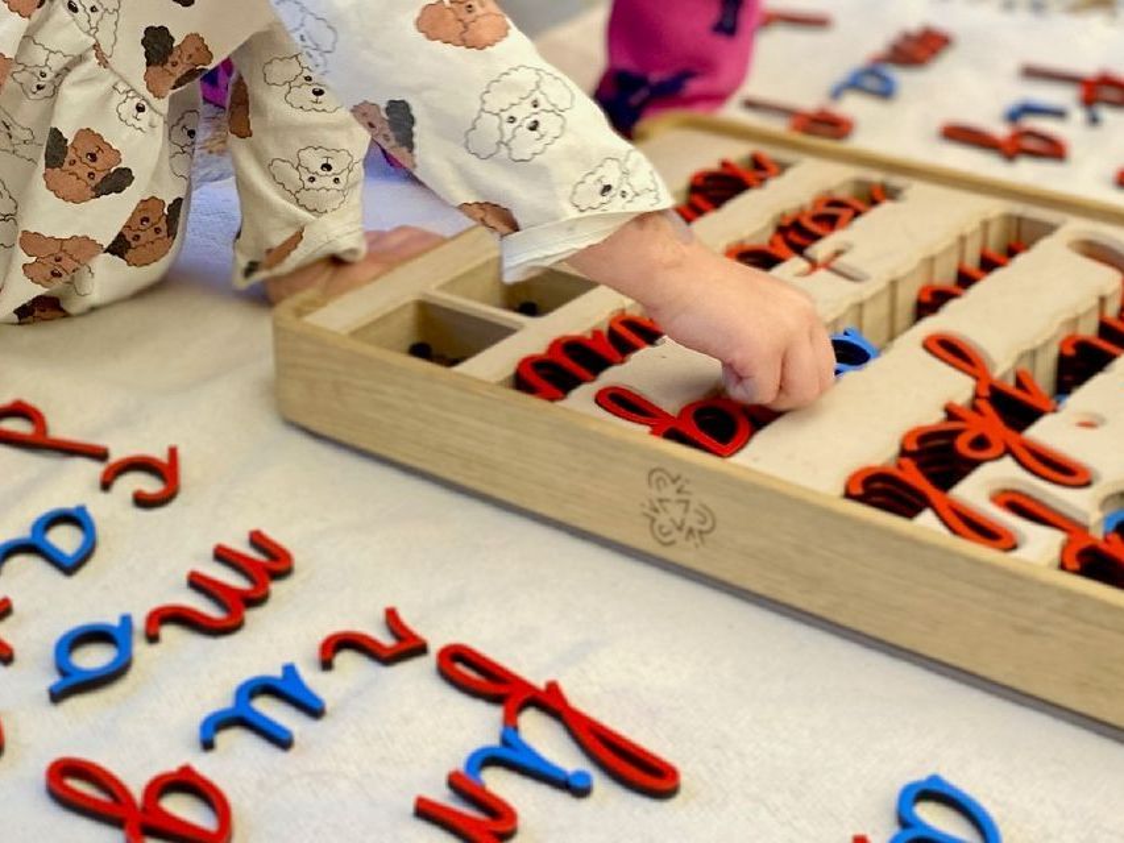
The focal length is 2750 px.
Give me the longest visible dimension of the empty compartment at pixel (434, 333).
Probably 0.09 metres.
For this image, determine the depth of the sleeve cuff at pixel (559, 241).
Roughly 1.32 metres.
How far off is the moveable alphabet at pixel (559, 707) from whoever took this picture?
Roughly 1.26 metres.
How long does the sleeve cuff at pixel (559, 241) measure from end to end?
Approximately 0.08 metres.
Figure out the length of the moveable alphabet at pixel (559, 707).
I'd put the moveable alphabet at pixel (559, 707) at 0.12 metres.
